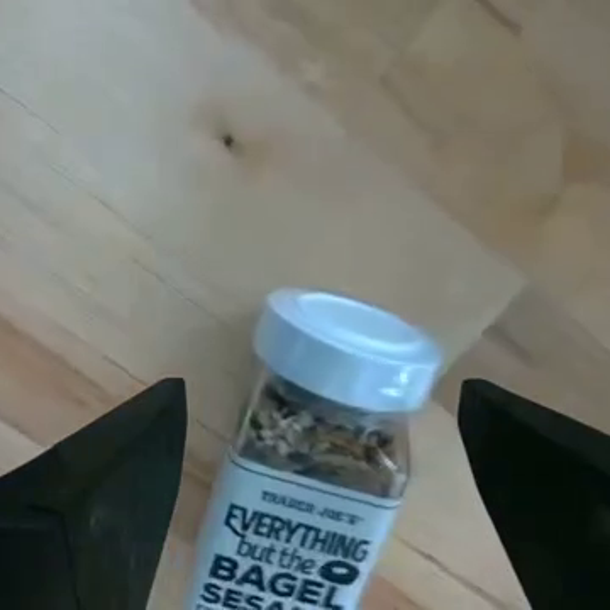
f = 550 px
On the wrist cam picture, the white-lidded jar @ (307, 492) is away from where the fingers aim, vertically, by 27 millimetres down.
To line the gripper up with the white cap @ (334, 344), it needs to move 4 millimetres to the right.
Projected onto the approach axis, the distance from the fingertips to the white cap @ (334, 344) comes to 22 millimetres.
